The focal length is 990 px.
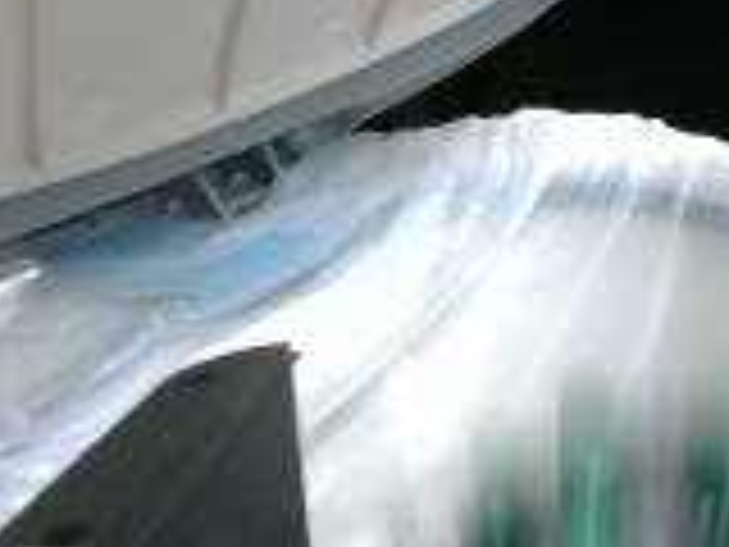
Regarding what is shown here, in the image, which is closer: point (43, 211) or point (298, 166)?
point (43, 211)

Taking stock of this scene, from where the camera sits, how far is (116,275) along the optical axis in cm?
18.5

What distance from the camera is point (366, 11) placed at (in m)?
0.18

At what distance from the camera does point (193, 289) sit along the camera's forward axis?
18.7cm

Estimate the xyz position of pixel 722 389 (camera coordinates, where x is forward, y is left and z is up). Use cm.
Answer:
(21.4, -8.1, -2.6)

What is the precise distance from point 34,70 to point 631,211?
0.13 meters

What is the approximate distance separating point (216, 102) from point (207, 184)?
16mm

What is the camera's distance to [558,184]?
22.1cm

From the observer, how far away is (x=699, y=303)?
0.711ft

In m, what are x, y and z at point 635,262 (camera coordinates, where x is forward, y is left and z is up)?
(0.222, -0.062, 0.003)

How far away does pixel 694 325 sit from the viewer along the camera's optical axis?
0.22m

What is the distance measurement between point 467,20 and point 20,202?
3.64 inches

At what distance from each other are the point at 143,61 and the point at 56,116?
0.01 m

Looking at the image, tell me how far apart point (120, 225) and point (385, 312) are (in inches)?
2.04

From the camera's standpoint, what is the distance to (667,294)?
220 millimetres

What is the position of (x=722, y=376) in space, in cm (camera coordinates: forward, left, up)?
(21.4, -8.1, -2.3)

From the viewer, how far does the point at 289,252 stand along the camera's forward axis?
0.626 ft

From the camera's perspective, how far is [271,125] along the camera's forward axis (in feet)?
0.64

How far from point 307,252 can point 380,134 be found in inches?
1.43
